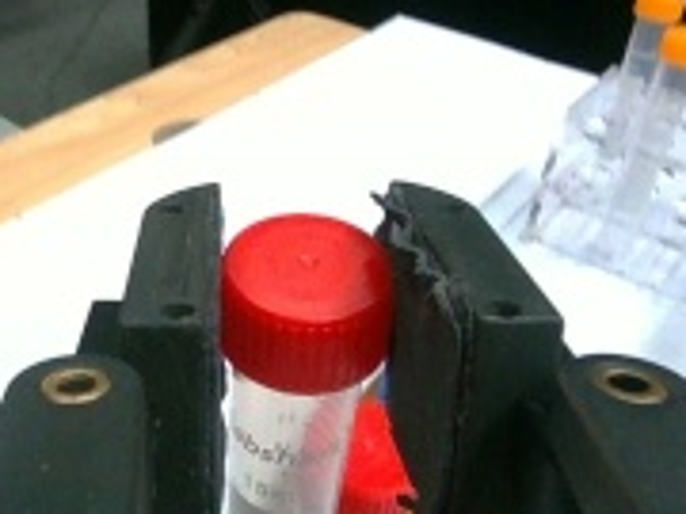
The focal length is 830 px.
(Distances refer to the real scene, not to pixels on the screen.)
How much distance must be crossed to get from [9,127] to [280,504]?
1676mm

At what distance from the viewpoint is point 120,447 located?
2.40 inches

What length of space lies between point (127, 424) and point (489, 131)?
1.649ft

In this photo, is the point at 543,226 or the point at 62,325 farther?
the point at 543,226

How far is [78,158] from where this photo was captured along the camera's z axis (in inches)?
19.29

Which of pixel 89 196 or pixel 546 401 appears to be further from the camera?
pixel 89 196

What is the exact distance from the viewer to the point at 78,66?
1933 millimetres

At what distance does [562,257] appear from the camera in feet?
1.441

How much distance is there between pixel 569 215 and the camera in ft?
1.457

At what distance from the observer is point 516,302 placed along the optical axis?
7.8cm

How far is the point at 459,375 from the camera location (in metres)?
0.077

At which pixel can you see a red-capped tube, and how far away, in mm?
(295, 401), 93 mm

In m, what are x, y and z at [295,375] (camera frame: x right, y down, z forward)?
(-0.005, 0.013, 0.089)

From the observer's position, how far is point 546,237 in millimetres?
445

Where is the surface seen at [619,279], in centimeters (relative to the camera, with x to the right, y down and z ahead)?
(13.3, 1.1, 42.9)

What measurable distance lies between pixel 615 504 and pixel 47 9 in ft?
7.878

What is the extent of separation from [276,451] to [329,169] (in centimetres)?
38.9

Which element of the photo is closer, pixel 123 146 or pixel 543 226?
pixel 543 226
